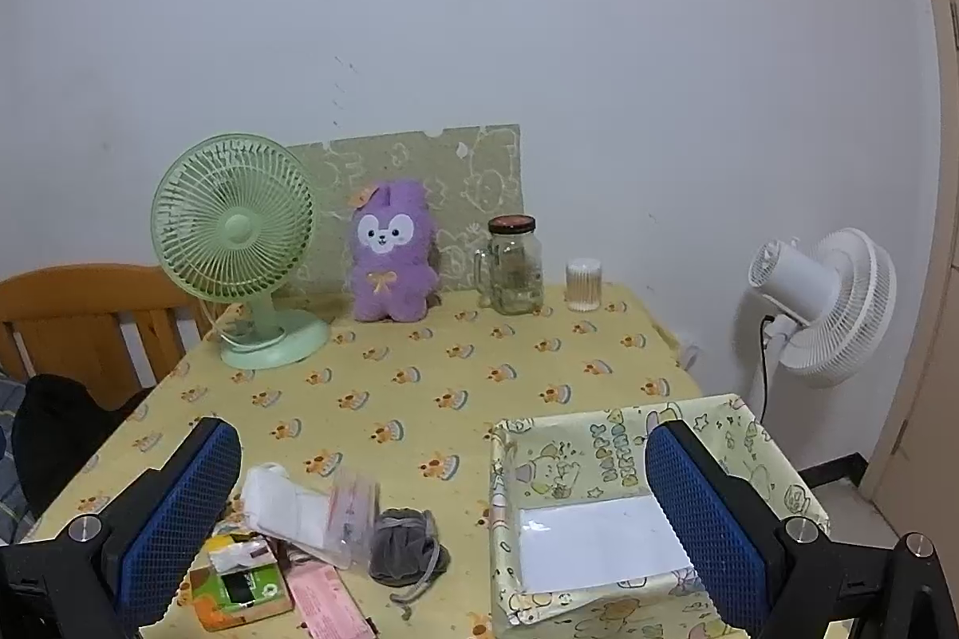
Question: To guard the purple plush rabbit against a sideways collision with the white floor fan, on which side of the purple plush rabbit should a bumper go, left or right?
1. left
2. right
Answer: 2

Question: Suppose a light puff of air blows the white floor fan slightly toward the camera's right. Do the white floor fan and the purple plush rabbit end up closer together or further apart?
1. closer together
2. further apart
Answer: 2

